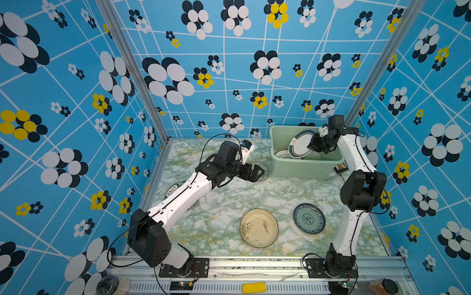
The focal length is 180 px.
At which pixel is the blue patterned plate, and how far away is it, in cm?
(308, 217), 88.5 cm
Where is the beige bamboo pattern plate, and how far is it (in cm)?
(259, 228), 85.5 cm
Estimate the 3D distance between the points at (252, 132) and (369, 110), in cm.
67.7
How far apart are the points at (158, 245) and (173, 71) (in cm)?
81.6
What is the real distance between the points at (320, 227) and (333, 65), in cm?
79.0
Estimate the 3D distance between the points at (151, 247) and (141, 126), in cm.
77.9
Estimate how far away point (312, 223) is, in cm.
86.5
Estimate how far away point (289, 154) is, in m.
1.014
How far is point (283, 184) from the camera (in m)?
1.015
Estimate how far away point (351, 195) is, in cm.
55.9
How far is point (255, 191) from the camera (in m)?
0.977
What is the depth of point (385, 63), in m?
0.848
